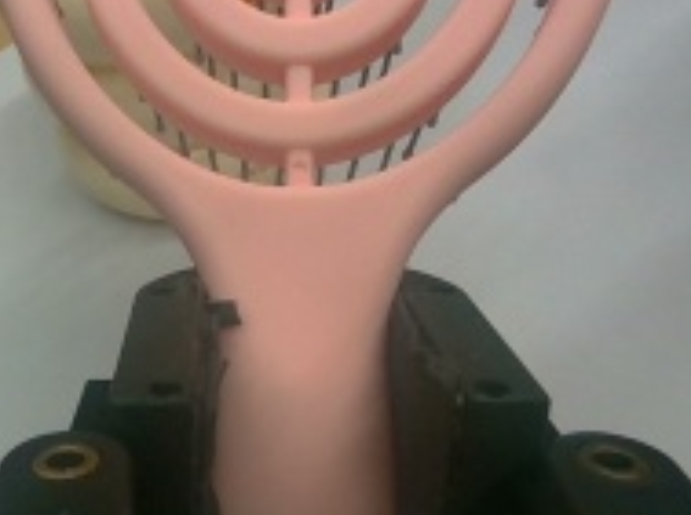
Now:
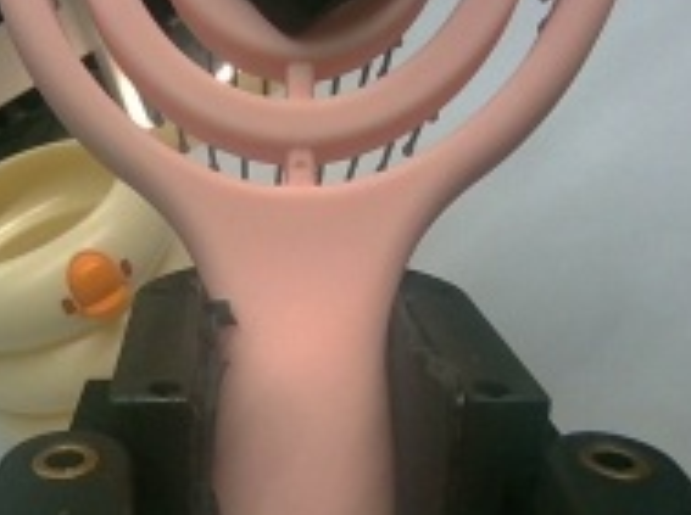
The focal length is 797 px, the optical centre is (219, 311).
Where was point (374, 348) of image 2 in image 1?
moved
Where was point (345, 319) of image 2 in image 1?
moved
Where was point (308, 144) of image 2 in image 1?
moved
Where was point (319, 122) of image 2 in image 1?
moved
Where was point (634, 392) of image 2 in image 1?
out of view
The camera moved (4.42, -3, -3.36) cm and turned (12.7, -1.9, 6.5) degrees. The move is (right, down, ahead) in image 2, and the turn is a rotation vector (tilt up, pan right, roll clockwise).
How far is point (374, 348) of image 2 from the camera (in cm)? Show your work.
Match in image 1: it moved, so can't triangulate
Depth ≈ 8.6 cm
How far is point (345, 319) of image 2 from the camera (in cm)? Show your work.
Match in image 1: it moved, so can't triangulate
Depth ≈ 8.5 cm
